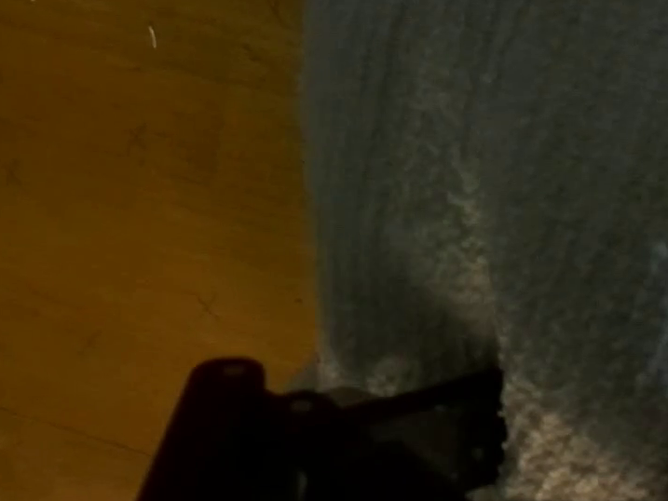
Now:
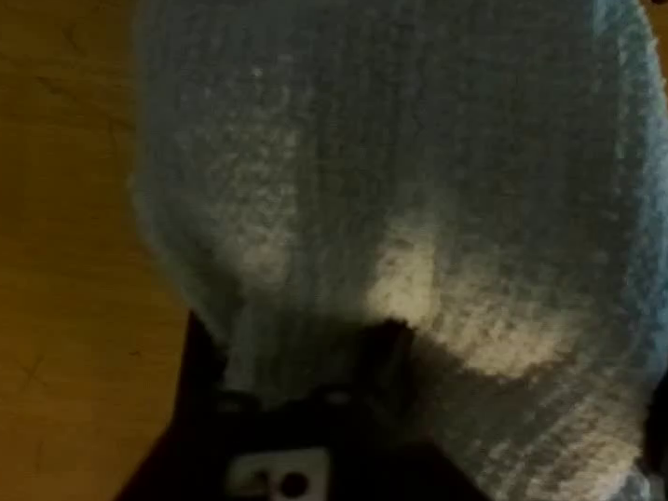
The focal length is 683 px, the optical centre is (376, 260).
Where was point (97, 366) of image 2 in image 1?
[263, 307]
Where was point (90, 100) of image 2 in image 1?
[286, 69]
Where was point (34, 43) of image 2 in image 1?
[242, 13]
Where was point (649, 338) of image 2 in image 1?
moved
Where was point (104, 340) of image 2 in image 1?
[272, 286]
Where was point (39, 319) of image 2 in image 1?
[218, 261]
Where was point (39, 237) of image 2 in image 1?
[227, 189]
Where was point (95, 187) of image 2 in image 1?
[281, 149]
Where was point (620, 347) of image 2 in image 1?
moved
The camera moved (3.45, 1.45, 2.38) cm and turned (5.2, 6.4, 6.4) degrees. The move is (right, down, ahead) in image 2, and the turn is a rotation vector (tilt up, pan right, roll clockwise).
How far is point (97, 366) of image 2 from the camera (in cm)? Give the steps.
Same point in image 1: (263, 307)
Lens distortion: small
Without the rotation = (263, 307) rotated by (-5.2, -6.4, -6.4) degrees = (191, 389)
Disparity in x = 191 - 97 = 94 px
Pixels from centre = 191 - 376 = -185 px
Depth = (focal length * move right - pixels from centre * move ahead) / disparity = (683 * 3.45 - (-185) * 2.38) / 94 = (2356.35 - (-440.3)) / 94 = 2796.65 / 94 = 29.8 cm
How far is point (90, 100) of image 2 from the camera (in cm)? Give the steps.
Same point in image 1: (286, 69)
Lens distortion: small
Without the rotation = (286, 69) rotated by (-5.2, -6.4, -6.4) degrees = (192, 146)
Disparity in x = 192 - 90 = 102 px
Pixels from centre = 192 - 376 = -184 px
Depth = (focal length * move right - pixels from centre * move ahead) / disparity = (683 * 3.45 - (-184) * 2.38) / 102 = (2356.35 - (-437.92)) / 102 = 2794.27 / 102 = 27.4 cm
